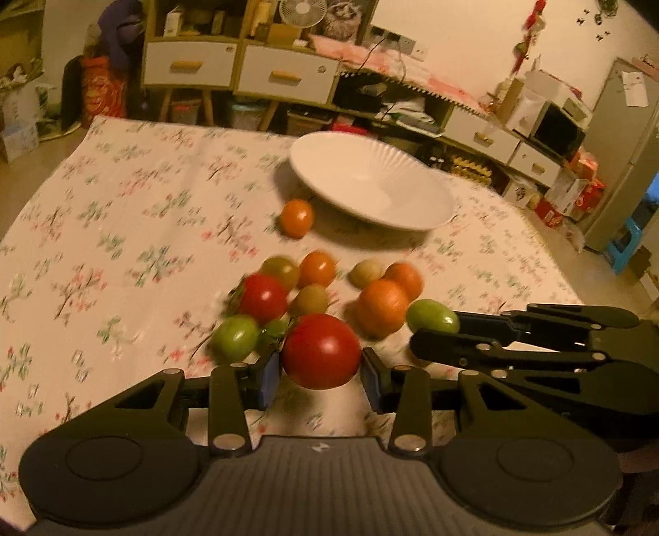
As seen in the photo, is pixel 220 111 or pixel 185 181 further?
pixel 220 111

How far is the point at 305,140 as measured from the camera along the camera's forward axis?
0.360 meters

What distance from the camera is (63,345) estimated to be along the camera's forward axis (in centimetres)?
15.8

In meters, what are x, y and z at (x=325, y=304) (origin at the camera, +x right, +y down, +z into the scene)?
(0.004, 0.017, 0.227)

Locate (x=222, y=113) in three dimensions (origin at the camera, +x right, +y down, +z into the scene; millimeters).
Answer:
(-418, -724, 1125)

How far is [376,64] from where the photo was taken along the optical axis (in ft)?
3.230

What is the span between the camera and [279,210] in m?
0.312

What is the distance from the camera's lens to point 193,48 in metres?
0.816

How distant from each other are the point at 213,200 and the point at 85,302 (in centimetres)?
16.6

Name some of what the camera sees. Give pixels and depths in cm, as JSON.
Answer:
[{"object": "large red tomato", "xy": [321, 350], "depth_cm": 13.3}, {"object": "floral tablecloth", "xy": [124, 214], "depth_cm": 25.1}]

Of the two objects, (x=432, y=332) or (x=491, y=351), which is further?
(x=432, y=332)

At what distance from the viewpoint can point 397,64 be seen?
1021 mm

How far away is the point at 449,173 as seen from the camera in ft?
4.556

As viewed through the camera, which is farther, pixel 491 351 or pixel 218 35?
pixel 218 35

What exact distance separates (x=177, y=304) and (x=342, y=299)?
13.3 cm

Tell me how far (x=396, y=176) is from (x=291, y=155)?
6.37 inches

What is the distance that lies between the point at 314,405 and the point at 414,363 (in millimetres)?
90

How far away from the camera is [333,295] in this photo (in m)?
0.260
